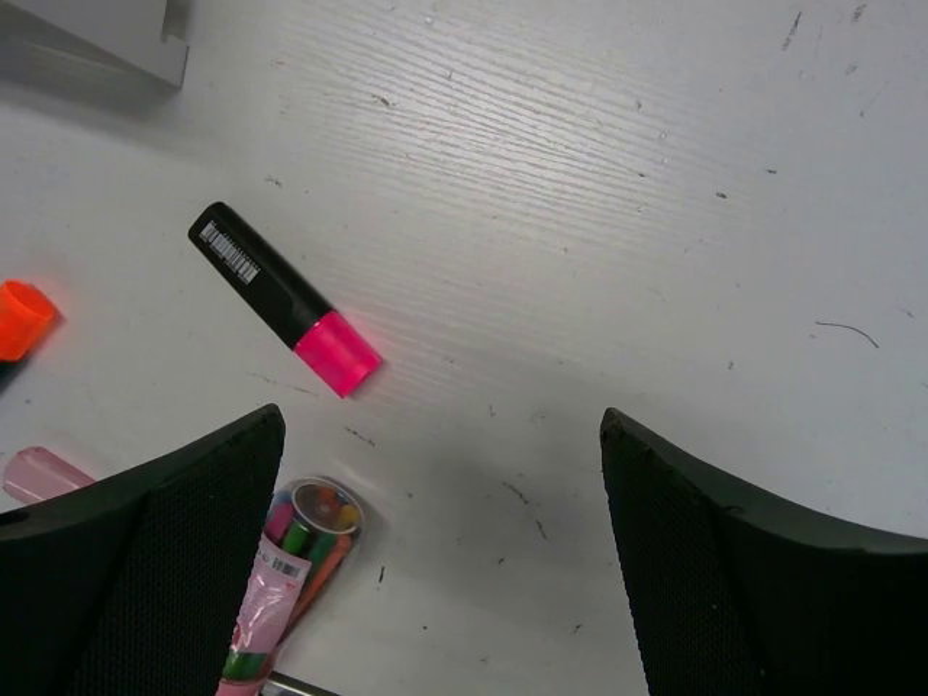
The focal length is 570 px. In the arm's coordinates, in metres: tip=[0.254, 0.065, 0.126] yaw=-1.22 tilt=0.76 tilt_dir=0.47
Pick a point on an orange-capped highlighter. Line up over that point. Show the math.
Orange-capped highlighter: at (26, 312)
Where the gripper would land: (480, 359)
Offset right in the picture: about -0.217 m
Offset up in the picture: about 0.020 m
Picture right, in the arm's axes = (cos(yaw), sin(yaw)) = (cos(-1.22), sin(-1.22)) = (0.344, -0.939)
Picture up, in the arm's axes = (-sin(yaw), cos(yaw)) = (0.939, 0.344)
Move = offset right * picture right + offset up * picture up = -0.217 * (0.344, -0.939) + 0.020 * (0.939, 0.344) = (-0.056, 0.211) m
Goal = tip + move = (0.254, 0.065) + (-0.056, 0.211) = (0.198, 0.276) m
Distance to move = sqrt((-0.056)^2 + 0.211^2) = 0.218 m
Already lined up (within 0.02 m)? 0.218 >= 0.02, so no
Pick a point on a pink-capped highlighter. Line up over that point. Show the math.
Pink-capped highlighter: at (268, 283)
Where the gripper would land: (480, 359)
Offset right in the picture: about -0.095 m
Offset up in the picture: about 0.035 m
Picture right, in the arm's axes = (cos(yaw), sin(yaw)) = (cos(-1.22), sin(-1.22)) = (0.344, -0.939)
Picture up, in the arm's axes = (-sin(yaw), cos(yaw)) = (0.939, 0.344)
Move = offset right * picture right + offset up * picture up = -0.095 * (0.344, -0.939) + 0.035 * (0.939, 0.344) = (0.000, 0.101) m
Goal = tip + move = (0.254, 0.065) + (0.000, 0.101) = (0.254, 0.166) m
Distance to move = sqrt(0.000^2 + 0.101^2) = 0.101 m
Already lined up (within 0.02 m)? 0.101 >= 0.02, so no
